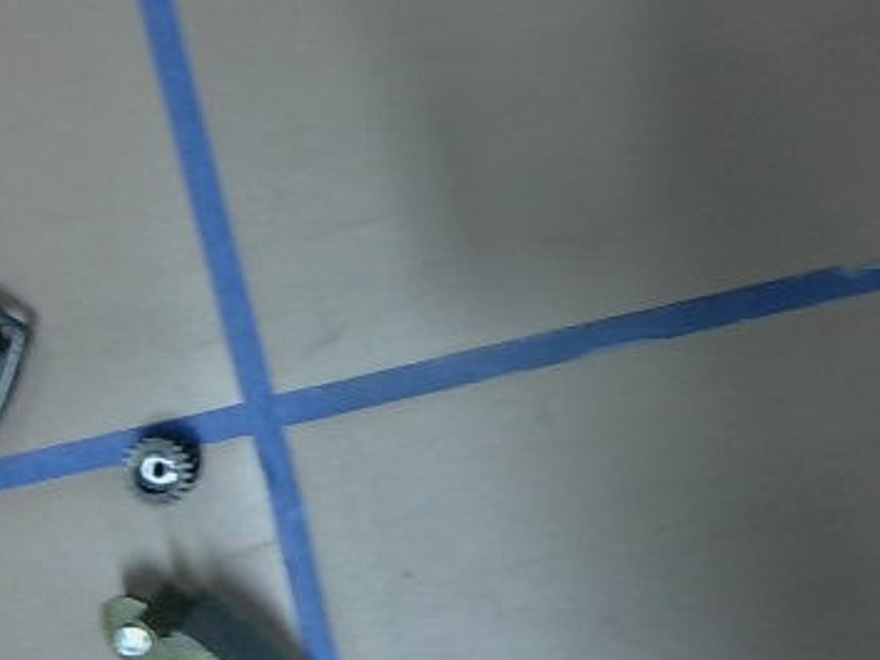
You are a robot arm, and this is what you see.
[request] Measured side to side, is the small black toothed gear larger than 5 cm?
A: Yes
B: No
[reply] B
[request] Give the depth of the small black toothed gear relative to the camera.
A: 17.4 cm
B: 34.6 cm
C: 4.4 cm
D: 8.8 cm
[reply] B
